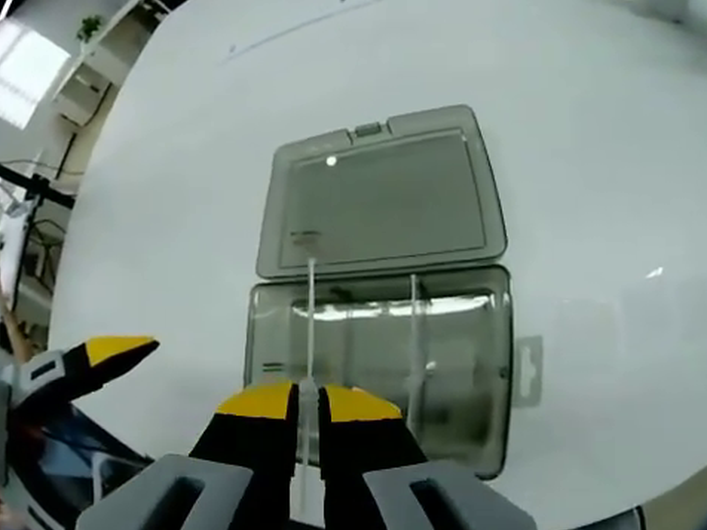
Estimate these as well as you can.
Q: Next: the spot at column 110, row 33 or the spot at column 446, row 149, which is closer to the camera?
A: spot at column 446, row 149
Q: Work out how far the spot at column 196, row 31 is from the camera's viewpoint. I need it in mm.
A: 490
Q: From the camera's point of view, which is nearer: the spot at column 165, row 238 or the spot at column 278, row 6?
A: spot at column 165, row 238
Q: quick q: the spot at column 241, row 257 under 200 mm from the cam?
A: no
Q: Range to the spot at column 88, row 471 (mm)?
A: 518
